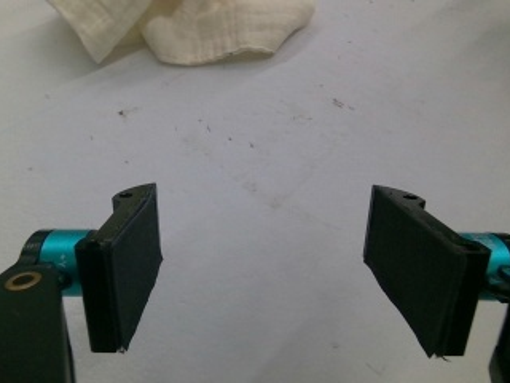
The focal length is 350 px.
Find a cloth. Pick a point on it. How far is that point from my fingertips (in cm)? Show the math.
Where the fingertips would meet: pixel (259, 214), depth: about 11.4 cm
Cloth: pixel (195, 31), depth: about 26.5 cm
Ahead = object depth - fingertip depth = 26.5 - 11.4 = 15.1 cm
Right of the fingertips: about -3.6 cm
Down from the fingertips: about -13.1 cm
Total distance = sqrt(ahead^2 + right^2 + down^2) = sqrt(15.1^2 + (-3.6)^2 + (-13.1)^2) = 20.3 cm
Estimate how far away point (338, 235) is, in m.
0.176
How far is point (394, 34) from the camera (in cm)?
29.8
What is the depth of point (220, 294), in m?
0.156
